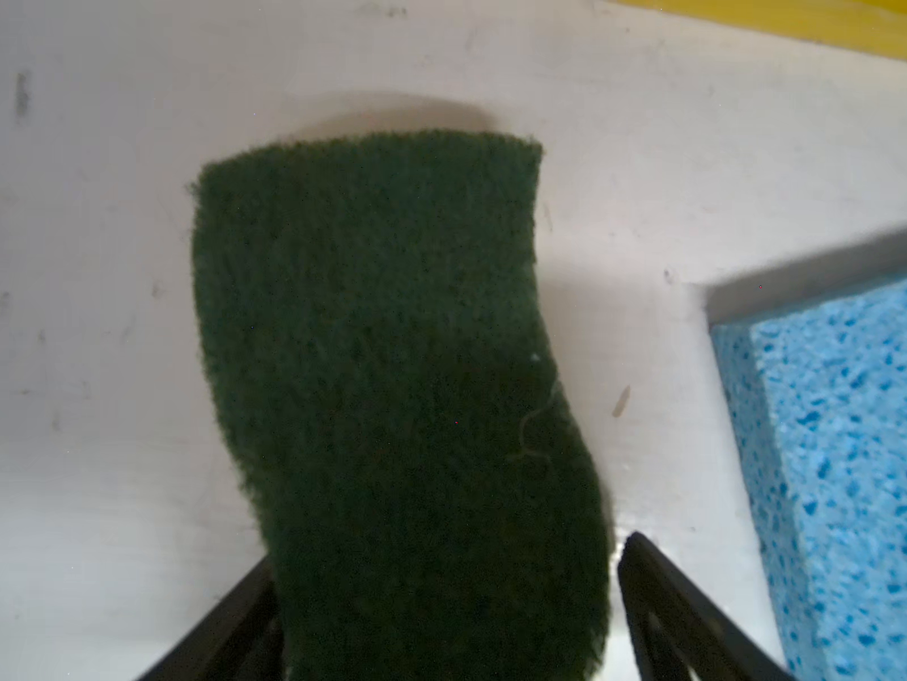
Prompt: As viewed from the wrist camera, by how much is the light blue rectangular sponge at [872, 448] above or below the gripper's line in inches?
Response: up: 1.0 inches

Prompt: Whether the light blue rectangular sponge at [872, 448] is to the gripper's right. Reply YES or NO.
Response: YES

